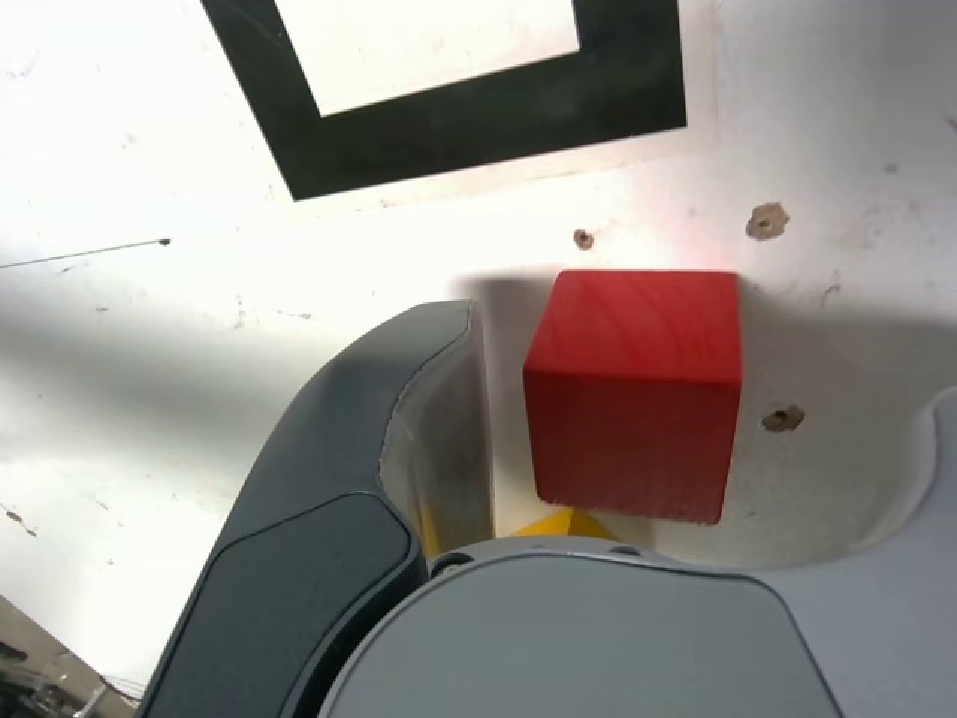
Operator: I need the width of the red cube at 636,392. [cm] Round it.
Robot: Approximately 4 cm.
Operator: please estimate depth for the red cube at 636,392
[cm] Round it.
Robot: Roughly 11 cm from the viewpoint.
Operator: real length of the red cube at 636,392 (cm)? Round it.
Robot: I'd say 5 cm.
